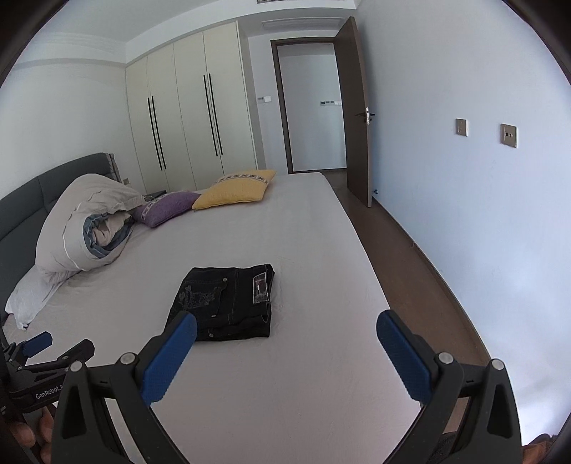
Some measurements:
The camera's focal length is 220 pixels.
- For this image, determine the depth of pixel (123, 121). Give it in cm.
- 183 cm
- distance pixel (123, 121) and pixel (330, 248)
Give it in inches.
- 115 in
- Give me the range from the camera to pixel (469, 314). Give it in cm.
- 90 cm
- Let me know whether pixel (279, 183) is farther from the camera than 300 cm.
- No
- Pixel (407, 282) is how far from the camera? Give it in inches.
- 52 in
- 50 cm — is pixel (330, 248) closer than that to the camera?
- No
